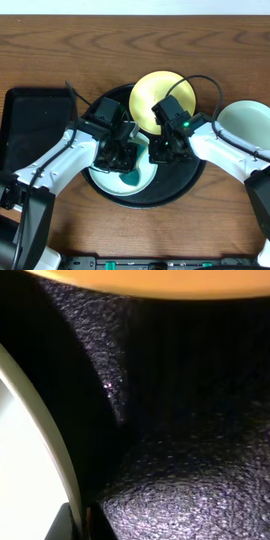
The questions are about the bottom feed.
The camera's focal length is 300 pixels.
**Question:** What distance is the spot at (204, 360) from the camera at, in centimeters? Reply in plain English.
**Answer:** In this image, the depth of the spot at (204, 360) is roughly 8.1cm.

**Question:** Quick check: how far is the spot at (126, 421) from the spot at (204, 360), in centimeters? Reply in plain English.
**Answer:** The spot at (204, 360) lies at a distance from the spot at (126, 421) of about 2.7cm.

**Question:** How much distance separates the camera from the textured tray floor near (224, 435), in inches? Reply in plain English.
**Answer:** The depth of the textured tray floor near (224, 435) is 3.4in.

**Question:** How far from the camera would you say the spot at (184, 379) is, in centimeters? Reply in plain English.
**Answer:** Seen from the camera, the spot at (184, 379) lies at a depth of 8.4cm.

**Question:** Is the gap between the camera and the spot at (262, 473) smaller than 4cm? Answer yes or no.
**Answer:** no

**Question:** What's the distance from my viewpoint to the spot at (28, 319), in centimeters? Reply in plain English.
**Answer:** Looking through the camera, the spot at (28, 319) is about 8.5cm away.

